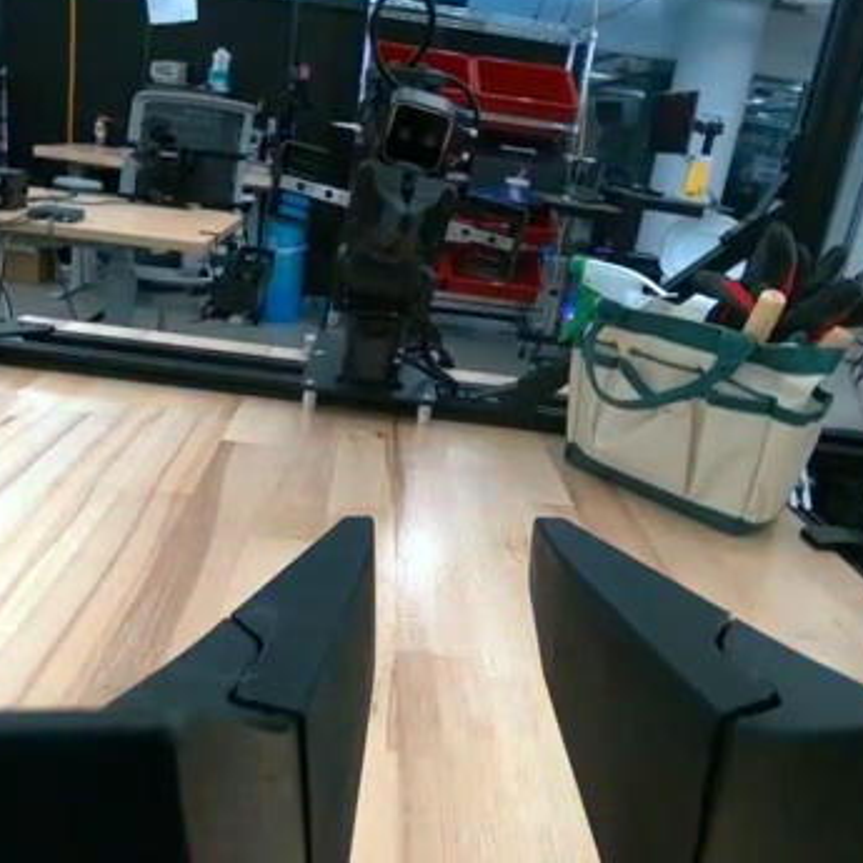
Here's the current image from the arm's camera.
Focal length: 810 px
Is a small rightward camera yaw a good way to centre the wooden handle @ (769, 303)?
yes
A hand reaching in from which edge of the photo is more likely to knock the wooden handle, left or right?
right
